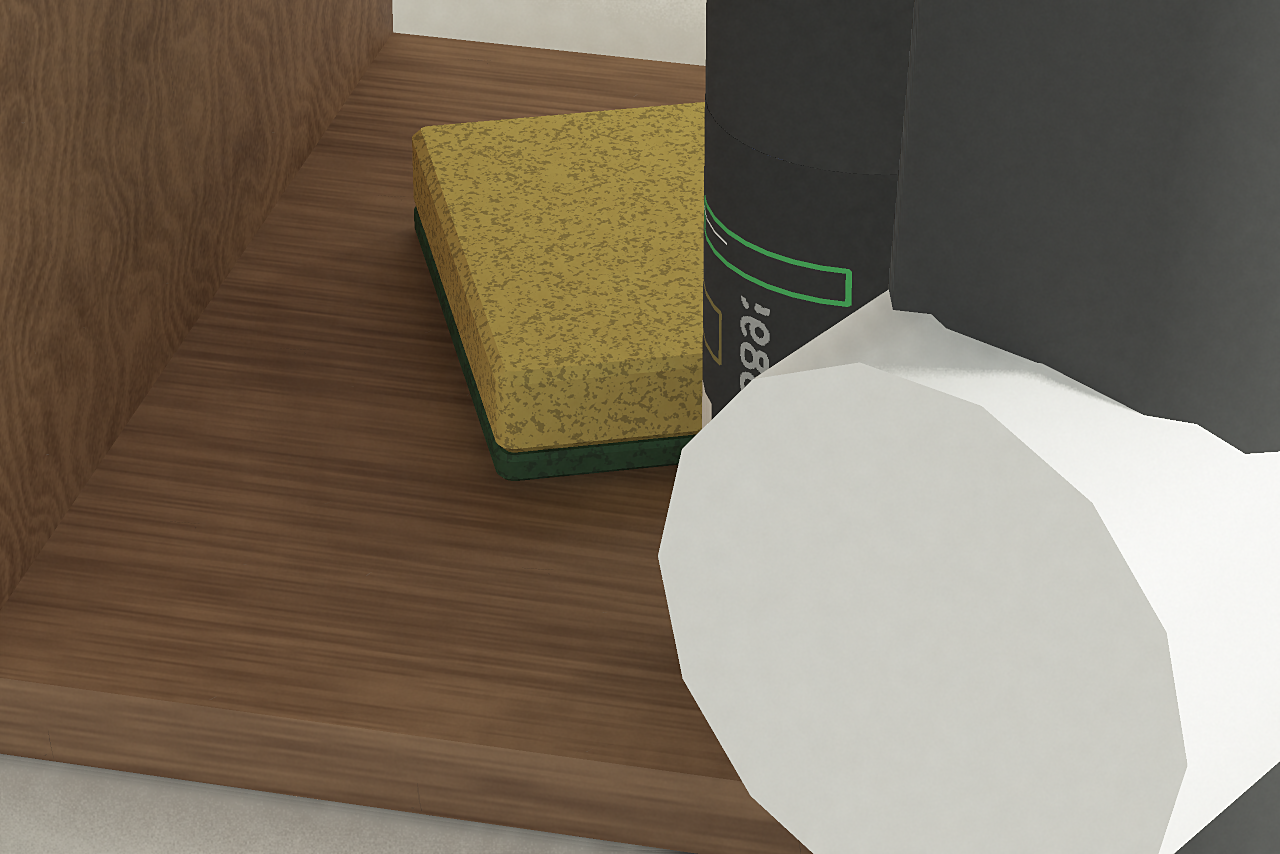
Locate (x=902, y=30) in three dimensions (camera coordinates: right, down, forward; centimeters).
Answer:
(4.4, -6.6, 76.3)

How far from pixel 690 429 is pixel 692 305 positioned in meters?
0.027

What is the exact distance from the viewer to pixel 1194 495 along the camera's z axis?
636 mm

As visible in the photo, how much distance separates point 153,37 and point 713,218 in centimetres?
16.5

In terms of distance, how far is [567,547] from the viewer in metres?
0.891

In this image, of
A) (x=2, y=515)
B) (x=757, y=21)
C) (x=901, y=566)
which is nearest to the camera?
(x=901, y=566)

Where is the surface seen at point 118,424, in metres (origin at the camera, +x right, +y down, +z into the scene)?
(-0.105, -0.001, 0.926)

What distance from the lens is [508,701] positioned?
0.844 metres

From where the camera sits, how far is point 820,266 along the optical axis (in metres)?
0.786

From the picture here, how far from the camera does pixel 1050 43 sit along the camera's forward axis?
2.014ft

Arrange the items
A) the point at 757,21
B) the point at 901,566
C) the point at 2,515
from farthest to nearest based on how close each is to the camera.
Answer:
1. the point at 2,515
2. the point at 757,21
3. the point at 901,566

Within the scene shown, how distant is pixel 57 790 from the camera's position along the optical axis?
0.851m

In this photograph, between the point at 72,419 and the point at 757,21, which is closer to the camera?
the point at 757,21

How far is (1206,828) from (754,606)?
7.5 cm

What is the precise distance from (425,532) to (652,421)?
0.169ft

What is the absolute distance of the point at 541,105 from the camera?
1.057 metres

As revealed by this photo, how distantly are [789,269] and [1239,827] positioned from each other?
0.493 feet

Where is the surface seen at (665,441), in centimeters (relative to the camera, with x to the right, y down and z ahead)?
(0.5, 0.3, 91.4)

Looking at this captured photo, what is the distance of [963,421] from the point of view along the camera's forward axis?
63.1 cm

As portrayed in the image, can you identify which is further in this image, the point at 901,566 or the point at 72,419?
the point at 72,419

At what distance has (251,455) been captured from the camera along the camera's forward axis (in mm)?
921
